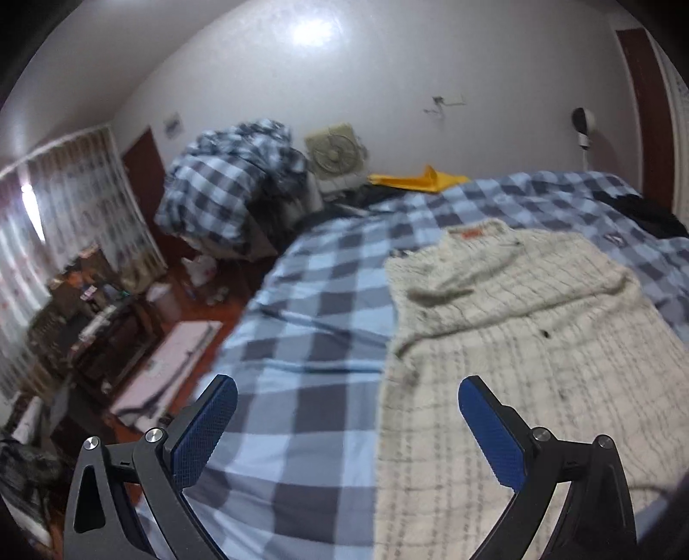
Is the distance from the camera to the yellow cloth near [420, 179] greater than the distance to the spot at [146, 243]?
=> No
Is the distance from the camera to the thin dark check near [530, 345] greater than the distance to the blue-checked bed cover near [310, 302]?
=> No
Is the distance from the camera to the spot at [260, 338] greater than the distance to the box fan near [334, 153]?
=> No
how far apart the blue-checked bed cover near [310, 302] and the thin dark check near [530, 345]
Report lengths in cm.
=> My estimate is 41.7 cm.
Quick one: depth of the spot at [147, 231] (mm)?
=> The spot at [147, 231] sits about 2733 mm away.
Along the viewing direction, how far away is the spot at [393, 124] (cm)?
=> Maybe 166.3 cm.
